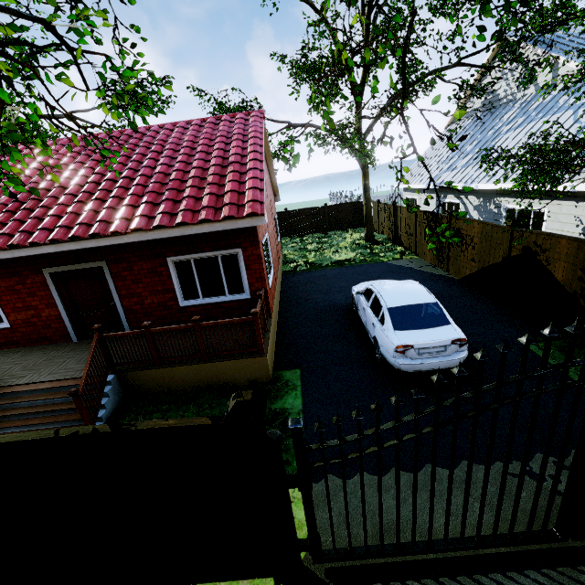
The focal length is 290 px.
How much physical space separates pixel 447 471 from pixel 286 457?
250 centimetres

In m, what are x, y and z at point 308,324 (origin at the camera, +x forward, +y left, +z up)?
(9.34, -0.51, -1.04)

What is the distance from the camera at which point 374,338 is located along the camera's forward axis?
7230mm

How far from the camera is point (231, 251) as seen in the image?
7730 millimetres

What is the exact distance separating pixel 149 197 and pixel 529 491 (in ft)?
30.8

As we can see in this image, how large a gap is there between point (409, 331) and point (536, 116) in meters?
11.5

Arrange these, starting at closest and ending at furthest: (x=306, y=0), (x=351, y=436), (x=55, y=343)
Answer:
(x=351, y=436) < (x=55, y=343) < (x=306, y=0)

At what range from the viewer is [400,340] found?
237 inches

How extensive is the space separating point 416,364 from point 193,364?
4811mm

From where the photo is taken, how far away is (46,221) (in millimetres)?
7383

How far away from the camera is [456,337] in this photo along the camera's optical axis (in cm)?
589

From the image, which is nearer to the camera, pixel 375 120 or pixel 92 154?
pixel 92 154

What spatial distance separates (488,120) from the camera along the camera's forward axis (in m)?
14.8

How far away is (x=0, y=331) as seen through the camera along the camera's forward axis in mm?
8500

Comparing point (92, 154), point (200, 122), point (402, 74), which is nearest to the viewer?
point (402, 74)

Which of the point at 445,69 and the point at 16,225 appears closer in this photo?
the point at 16,225

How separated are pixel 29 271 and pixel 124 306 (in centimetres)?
257

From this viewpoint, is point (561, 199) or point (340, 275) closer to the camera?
point (561, 199)

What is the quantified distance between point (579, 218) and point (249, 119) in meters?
10.7

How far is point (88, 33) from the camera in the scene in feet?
10.2

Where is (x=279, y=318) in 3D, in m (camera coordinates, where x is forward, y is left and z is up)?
(10.08, 0.46, -0.90)

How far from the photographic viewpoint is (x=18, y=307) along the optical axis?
8250 mm

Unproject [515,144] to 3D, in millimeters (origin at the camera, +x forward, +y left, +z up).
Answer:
(11234, -8549, 5670)
